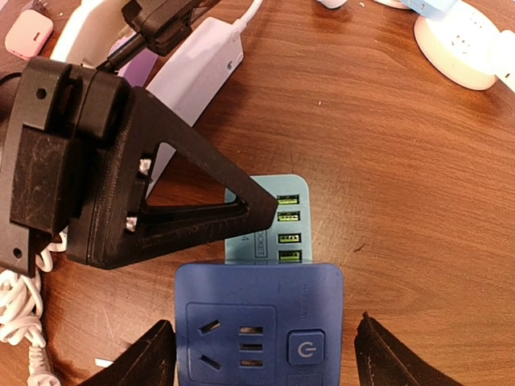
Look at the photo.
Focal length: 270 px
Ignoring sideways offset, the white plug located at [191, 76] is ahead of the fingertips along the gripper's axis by 118 millimeters.
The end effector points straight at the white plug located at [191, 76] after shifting 48 millimeters left and 90 millimeters up.
